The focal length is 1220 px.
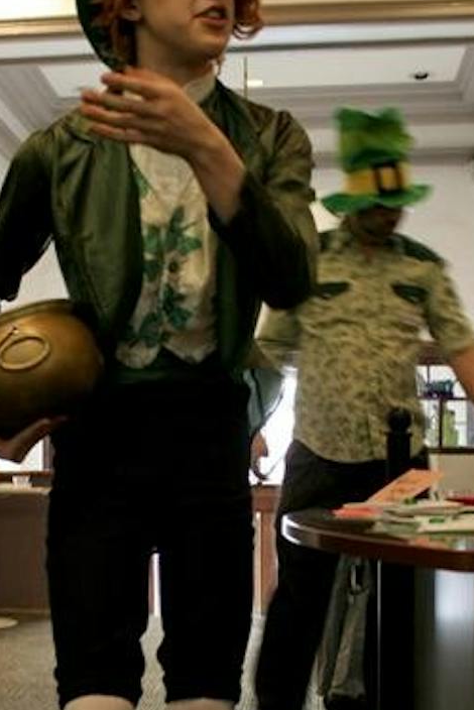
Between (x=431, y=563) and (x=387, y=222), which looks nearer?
(x=431, y=563)

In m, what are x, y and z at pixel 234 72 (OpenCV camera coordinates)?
(-0.03, -2.12, 9.56)

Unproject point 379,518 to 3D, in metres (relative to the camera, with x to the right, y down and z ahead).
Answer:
(0.24, 0.27, 2.02)

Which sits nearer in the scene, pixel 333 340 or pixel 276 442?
pixel 333 340

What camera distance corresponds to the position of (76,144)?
1.46 meters

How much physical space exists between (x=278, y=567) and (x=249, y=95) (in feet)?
25.0

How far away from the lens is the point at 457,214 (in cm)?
1128

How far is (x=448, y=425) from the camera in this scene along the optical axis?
30.8 ft

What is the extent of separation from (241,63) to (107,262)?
8120 millimetres

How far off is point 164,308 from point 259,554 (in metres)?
7.12

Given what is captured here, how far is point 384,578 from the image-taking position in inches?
99.3

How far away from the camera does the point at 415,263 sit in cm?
303

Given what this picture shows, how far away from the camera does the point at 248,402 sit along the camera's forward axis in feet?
5.19

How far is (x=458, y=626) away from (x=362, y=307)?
4.52 ft

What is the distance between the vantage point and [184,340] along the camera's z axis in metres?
1.45

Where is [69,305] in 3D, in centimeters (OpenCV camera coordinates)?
(-19, -6, 138)

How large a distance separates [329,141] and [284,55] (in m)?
1.86

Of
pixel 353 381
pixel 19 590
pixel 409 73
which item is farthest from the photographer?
pixel 409 73

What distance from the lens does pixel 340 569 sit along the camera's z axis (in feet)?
11.4

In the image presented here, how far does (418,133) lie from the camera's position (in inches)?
423

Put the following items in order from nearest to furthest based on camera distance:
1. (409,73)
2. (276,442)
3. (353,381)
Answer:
(353,381), (409,73), (276,442)

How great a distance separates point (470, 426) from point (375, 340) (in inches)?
316

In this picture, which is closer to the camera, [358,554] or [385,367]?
[358,554]
